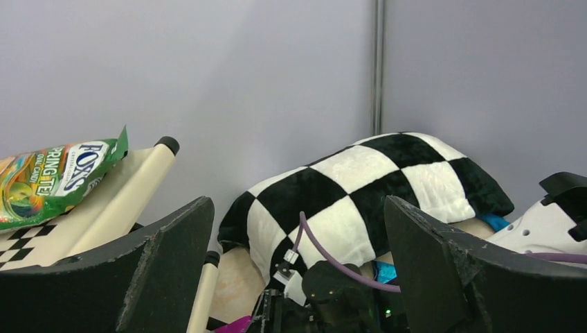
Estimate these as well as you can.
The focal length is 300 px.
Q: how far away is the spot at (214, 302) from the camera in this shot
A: 65.4 cm.
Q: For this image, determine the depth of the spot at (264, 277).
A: 62.4 cm.
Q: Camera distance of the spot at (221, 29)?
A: 61.8 cm.
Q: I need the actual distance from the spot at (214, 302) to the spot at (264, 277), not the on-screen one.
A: 13.4 cm.
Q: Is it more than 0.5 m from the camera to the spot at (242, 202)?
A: Yep.
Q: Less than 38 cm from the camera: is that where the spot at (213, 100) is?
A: Nope.
